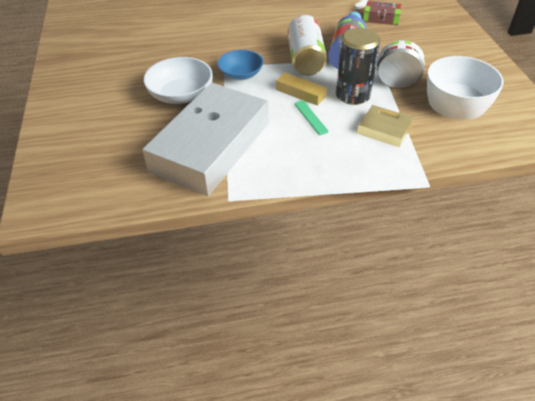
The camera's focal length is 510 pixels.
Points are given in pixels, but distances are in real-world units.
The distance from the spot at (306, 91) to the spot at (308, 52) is 85 millimeters.
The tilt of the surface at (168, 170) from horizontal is 90°.
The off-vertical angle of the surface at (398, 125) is 90°.
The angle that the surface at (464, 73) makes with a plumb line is 14°.
